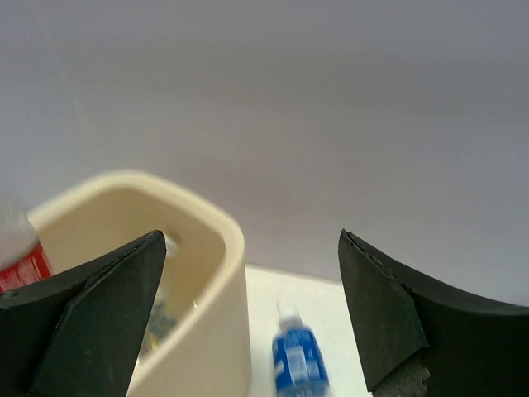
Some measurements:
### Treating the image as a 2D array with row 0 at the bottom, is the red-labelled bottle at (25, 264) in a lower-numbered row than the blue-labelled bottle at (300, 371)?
No

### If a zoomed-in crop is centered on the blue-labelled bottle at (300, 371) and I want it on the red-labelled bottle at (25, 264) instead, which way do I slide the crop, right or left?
Left

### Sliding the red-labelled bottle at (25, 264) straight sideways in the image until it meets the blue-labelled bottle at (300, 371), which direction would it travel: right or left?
Right

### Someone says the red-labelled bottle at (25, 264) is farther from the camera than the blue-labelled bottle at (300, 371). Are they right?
No

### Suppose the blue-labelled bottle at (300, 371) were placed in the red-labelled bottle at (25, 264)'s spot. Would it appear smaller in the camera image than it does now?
No

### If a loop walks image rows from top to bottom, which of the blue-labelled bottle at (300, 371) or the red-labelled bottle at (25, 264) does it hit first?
The red-labelled bottle

